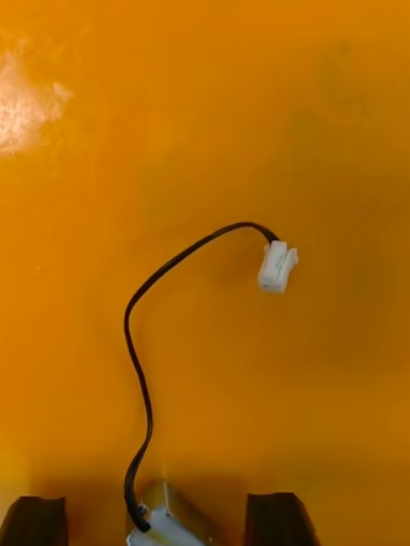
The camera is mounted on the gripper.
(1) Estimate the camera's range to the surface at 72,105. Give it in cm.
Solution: About 8.4 centimetres.
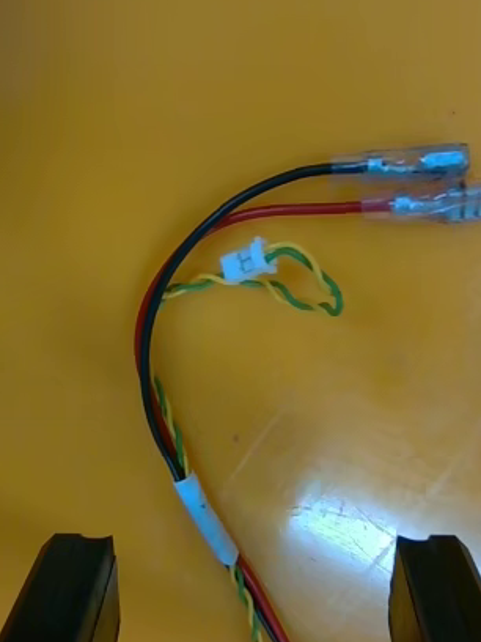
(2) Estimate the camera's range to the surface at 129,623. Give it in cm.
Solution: About 15.5 centimetres.
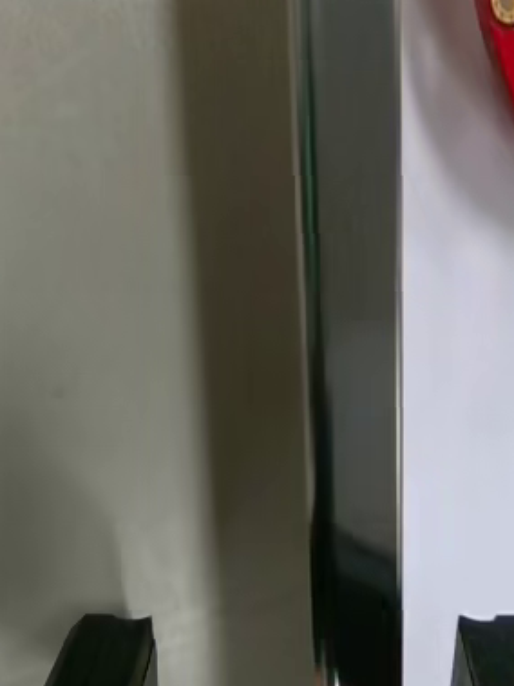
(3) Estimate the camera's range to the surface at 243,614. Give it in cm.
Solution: About 12.3 centimetres.
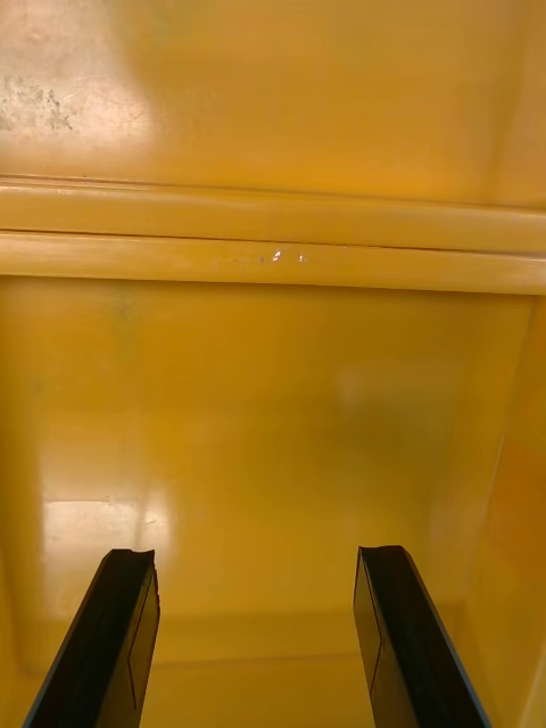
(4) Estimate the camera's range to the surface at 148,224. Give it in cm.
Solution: About 15.5 centimetres.
